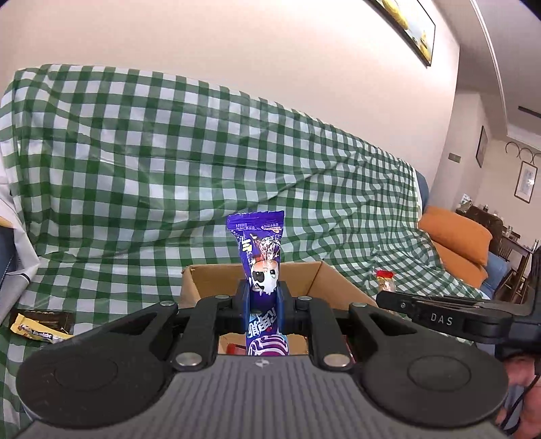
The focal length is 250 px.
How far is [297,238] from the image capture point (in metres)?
0.725

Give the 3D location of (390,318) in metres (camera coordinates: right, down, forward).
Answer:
(0.046, 0.034, 0.078)

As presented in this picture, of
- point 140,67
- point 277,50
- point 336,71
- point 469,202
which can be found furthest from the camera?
point 469,202

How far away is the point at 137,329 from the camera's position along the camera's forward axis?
7.2 cm

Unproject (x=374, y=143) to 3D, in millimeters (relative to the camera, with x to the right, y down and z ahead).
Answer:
(551, -411, 1124)

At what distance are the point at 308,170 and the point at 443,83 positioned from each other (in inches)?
68.40

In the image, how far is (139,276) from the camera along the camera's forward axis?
0.473 m

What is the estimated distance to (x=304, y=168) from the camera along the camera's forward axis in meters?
0.750

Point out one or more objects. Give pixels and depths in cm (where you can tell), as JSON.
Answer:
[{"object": "green checked cloth", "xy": [135, 162], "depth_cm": 49.1}, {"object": "purple snack packet", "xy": [262, 266], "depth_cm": 14.9}, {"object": "yellow bar", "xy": [37, 332]}]

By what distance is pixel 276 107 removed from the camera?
2.251ft

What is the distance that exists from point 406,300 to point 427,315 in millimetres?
38

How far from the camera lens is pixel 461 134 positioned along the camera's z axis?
222.6cm

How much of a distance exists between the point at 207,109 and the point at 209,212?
25.7 centimetres

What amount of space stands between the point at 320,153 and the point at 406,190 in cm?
69.6

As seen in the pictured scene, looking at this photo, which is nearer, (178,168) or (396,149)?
(178,168)

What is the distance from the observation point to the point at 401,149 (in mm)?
1290

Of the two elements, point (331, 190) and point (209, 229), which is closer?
point (209, 229)

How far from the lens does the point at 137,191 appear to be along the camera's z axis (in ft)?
1.588
